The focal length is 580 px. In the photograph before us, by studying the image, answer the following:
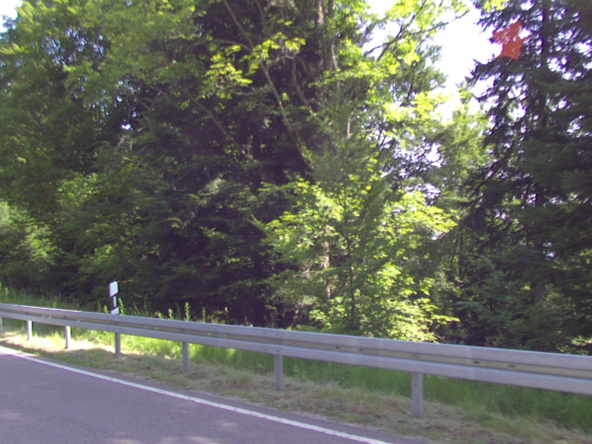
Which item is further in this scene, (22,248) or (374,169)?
(22,248)

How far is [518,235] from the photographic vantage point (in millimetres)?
26795

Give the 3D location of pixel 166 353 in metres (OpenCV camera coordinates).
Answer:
(-2.63, 2.58, 11.48)

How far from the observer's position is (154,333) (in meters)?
8.88

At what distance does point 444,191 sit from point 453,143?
2.97 m

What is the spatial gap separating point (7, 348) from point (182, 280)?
17.1 feet

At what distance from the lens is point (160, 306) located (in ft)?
66.2

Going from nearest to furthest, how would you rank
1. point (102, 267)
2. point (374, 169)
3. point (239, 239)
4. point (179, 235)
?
point (374, 169) → point (239, 239) → point (179, 235) → point (102, 267)

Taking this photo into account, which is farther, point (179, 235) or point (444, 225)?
point (444, 225)

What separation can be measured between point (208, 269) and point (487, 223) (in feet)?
65.5

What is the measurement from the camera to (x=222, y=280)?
15.9 m

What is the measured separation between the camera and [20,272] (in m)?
38.4

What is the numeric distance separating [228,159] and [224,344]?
32.6 feet

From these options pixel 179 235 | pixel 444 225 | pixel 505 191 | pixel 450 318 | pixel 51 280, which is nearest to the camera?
pixel 450 318

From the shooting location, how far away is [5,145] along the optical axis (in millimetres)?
33544

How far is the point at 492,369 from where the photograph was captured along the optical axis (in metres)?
31.4

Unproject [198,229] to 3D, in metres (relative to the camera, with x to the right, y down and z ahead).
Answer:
(-2.71, 0.22, 15.96)

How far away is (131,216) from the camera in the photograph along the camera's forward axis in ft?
81.0

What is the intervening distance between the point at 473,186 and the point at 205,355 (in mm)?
23179

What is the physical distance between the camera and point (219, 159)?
607 inches

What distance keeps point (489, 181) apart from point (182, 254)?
765 inches

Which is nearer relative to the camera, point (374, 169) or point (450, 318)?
point (374, 169)

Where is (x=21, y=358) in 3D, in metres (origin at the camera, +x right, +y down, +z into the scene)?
(-5.05, 2.42, 10.36)
